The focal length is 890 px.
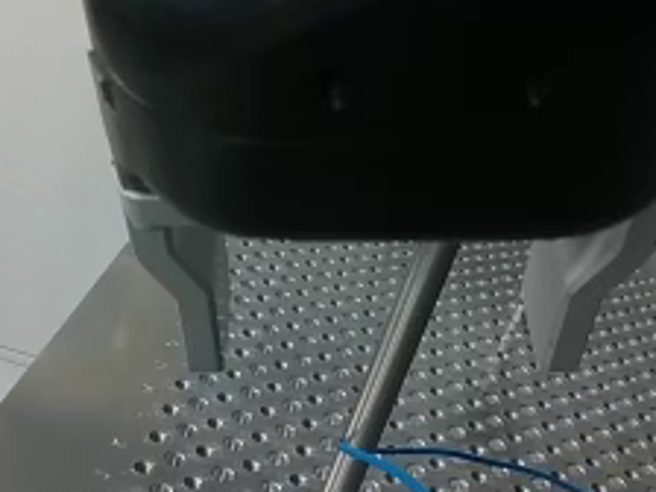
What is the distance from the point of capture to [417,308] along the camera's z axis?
26.0 centimetres

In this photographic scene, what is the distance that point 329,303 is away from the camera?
0.50 meters

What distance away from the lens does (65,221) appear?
4.316 feet

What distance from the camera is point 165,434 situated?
1.181 ft

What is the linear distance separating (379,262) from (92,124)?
788mm

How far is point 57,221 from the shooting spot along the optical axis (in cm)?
131.7

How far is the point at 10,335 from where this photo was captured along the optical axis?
1.41m

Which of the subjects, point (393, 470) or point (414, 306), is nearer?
point (414, 306)

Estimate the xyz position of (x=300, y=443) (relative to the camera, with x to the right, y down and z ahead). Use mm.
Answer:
(-12, 85, 380)

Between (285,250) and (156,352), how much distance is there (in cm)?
15.2

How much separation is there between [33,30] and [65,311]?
1.408 ft

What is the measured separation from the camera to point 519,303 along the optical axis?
57.8cm

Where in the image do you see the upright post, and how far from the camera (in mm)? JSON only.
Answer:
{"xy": [367, 417], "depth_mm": 275}

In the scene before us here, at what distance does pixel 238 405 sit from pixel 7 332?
44.19 inches

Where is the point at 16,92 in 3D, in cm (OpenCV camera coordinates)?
(-43.0, -21.1, 124.1)

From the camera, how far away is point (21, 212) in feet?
4.32

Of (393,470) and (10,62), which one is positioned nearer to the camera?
(393,470)

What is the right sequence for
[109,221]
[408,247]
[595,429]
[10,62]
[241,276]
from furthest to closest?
[109,221] → [10,62] → [408,247] → [241,276] → [595,429]
